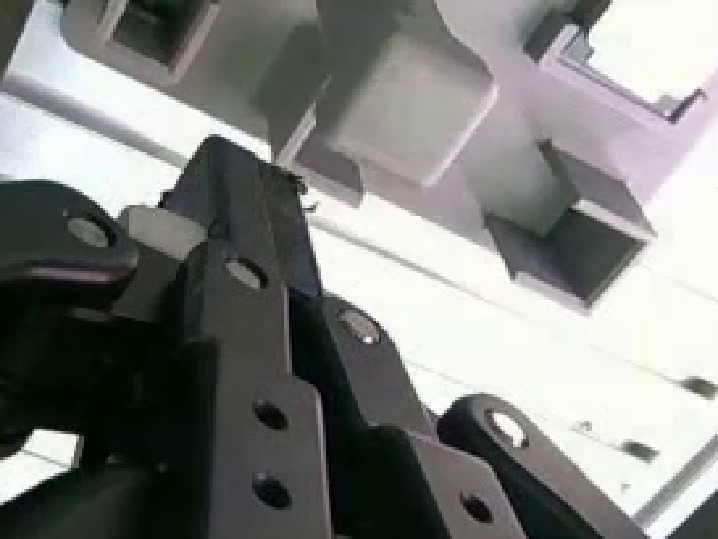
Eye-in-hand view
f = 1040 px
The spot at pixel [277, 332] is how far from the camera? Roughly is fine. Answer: 11 centimeters.
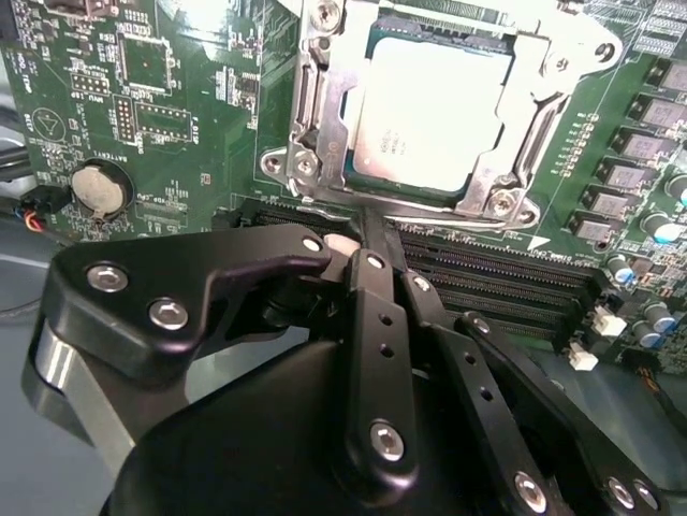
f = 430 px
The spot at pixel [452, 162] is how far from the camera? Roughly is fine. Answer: 14 centimeters.
